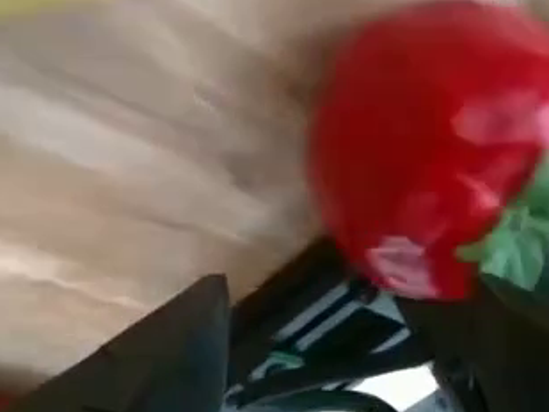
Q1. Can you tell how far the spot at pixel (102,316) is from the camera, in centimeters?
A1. It's about 19.8 centimeters away.

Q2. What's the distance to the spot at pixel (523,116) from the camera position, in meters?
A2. Depth: 0.110 meters.

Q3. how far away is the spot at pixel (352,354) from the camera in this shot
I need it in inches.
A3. It's roughly 8.9 inches from the lens.

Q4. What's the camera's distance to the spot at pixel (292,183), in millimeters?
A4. 180 millimeters from the camera.

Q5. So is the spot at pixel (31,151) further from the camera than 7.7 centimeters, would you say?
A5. yes

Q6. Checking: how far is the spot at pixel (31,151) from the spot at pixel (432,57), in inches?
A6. That's roughly 3.9 inches.

